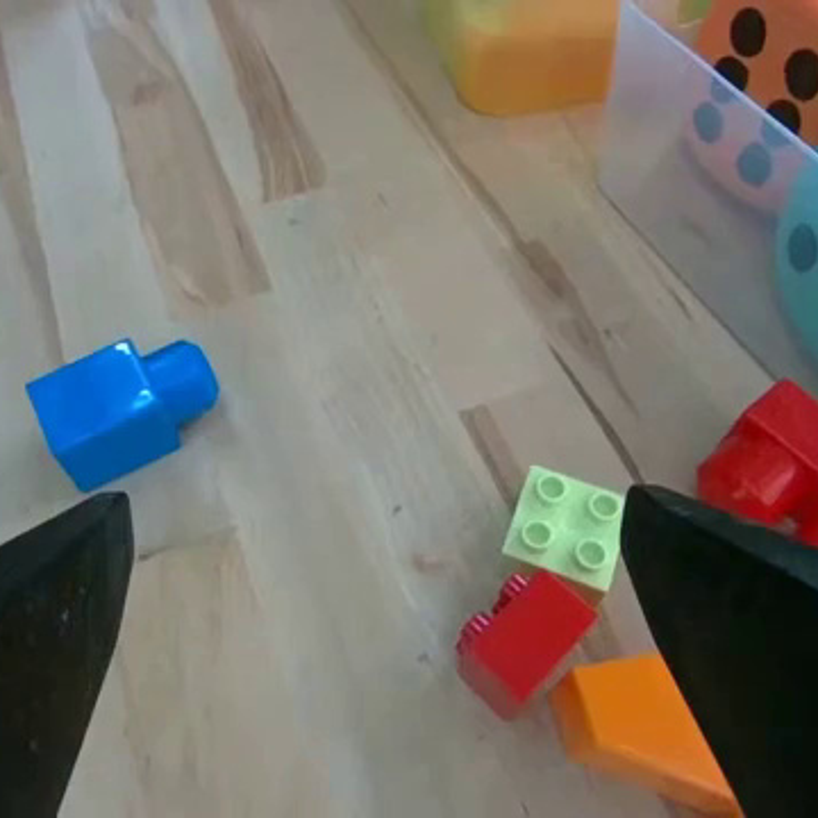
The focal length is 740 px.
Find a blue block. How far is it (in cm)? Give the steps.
Pixel: (114, 401)
Edge pixels: (49, 442), (209, 366)
Apparent size = √((209 − 49)² + (442 − 366)²) = 177 px
Actual size ≈ 5.7 cm
Distance = focal length × actual size / apparent size = 740 × 5.7 / 177 = 23.8 cm
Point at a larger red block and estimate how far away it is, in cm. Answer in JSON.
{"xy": [796, 473], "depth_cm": 21.7}
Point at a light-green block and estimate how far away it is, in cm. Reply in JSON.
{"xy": [564, 537], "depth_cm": 21.8}
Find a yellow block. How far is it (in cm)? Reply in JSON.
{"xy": [523, 46], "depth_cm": 32.2}
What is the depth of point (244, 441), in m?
0.27
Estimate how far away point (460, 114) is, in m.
0.35
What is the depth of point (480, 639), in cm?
19.3
